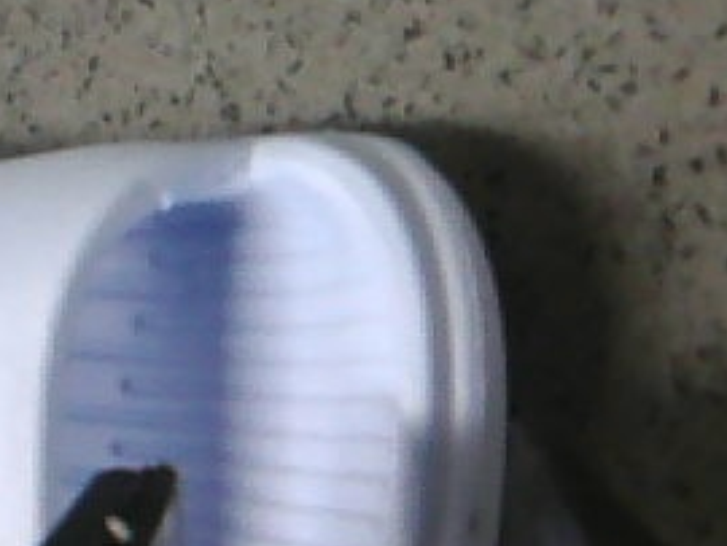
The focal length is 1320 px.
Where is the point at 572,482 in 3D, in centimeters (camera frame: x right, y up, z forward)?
(1.6, -1.7, 10.7)

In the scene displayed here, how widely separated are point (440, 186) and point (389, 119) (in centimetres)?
3.7

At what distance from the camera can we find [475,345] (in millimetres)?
138

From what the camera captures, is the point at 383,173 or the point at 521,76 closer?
the point at 383,173

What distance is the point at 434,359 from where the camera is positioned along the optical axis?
137 millimetres

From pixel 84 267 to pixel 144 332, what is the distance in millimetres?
11

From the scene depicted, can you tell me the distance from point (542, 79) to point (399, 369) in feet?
0.170

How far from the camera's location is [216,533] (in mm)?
161

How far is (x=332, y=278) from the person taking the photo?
0.151 meters

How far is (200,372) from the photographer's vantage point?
0.163 metres

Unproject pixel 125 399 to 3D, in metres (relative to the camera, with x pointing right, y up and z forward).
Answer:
(-0.028, -0.015, 0.157)

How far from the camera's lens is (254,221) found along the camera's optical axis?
0.524 feet

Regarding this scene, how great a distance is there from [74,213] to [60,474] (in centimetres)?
3.0

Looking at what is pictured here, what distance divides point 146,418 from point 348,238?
0.111 ft

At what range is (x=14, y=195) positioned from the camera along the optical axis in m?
0.159

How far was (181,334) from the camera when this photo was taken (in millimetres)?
161

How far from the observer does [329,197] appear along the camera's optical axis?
0.152 m

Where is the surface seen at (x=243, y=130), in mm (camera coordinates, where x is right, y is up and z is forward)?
(-18, 21, 195)
